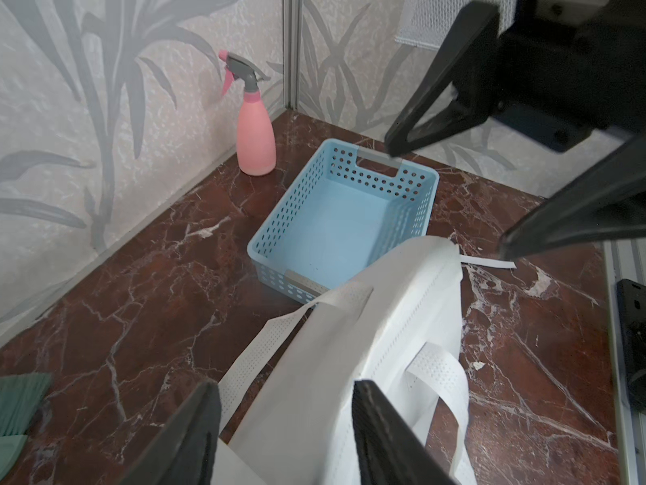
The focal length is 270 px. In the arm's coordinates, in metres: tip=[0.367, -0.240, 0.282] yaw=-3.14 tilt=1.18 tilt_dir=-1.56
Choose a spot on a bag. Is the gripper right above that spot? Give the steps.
Bag: at (382, 329)
Going straight down, the gripper lands at: (290, 458)
Offset right in the picture ≈ 0.054 m
Offset up in the picture ≈ 0.042 m
Picture right, in the arm's axes = (cos(yaw), sin(yaw)) = (cos(-3.14), sin(-3.14)) = (-1.000, -0.002)
Picture up, in the arm's axes = (-sin(yaw), cos(yaw)) = (0.002, -1.000)
Move = offset right × picture right + offset up × picture up = 0.054 × (-1.000, -0.002) + 0.042 × (0.002, -1.000) = (-0.054, -0.042) m
New position = tip + move = (0.367, -0.240) + (-0.054, -0.042) = (0.313, -0.282) m
Length of the move = √((-0.054)² + (-0.042)²) = 0.068 m
Lined up (within 0.02 m)? 0.068 ≥ 0.02, so no
